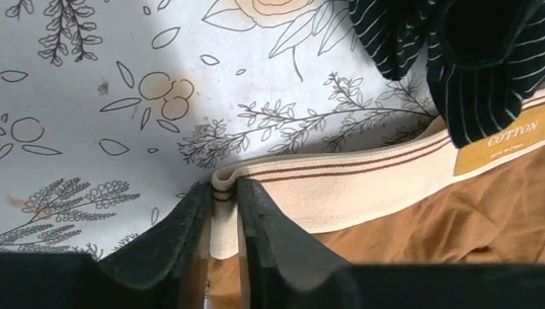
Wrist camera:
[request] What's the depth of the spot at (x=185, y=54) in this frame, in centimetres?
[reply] ~12.0cm
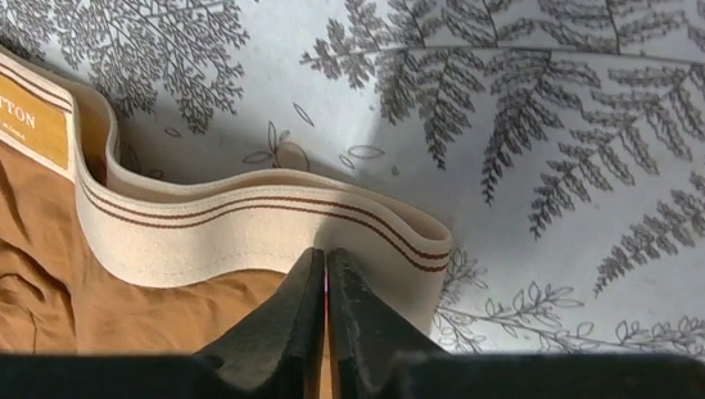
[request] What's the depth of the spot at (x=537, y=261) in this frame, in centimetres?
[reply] ~12.7cm
